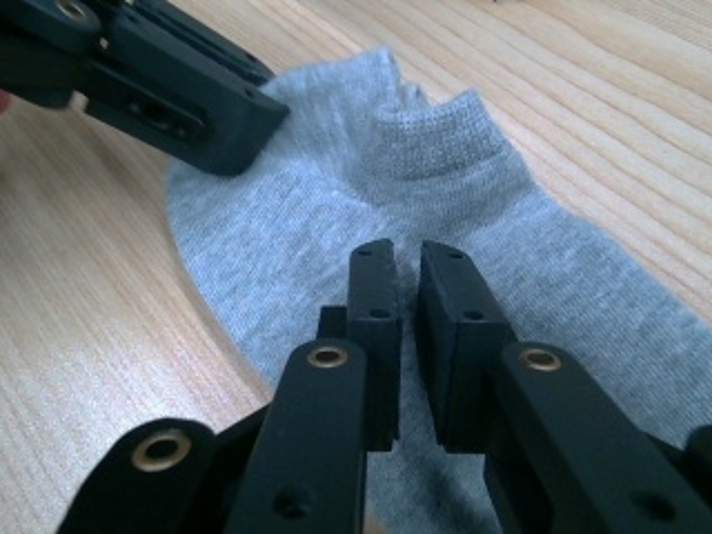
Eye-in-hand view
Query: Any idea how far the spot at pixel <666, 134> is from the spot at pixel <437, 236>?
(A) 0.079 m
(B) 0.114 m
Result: (A)
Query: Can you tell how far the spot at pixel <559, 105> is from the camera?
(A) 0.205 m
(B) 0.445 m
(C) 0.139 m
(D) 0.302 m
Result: (C)
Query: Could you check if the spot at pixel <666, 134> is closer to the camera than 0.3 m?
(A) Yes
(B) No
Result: (A)
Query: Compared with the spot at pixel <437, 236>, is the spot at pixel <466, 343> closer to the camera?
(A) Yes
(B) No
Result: (A)
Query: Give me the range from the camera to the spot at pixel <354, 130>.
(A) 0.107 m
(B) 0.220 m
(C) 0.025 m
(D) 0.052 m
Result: (A)
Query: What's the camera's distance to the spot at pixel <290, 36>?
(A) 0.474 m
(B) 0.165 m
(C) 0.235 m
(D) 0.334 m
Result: (B)
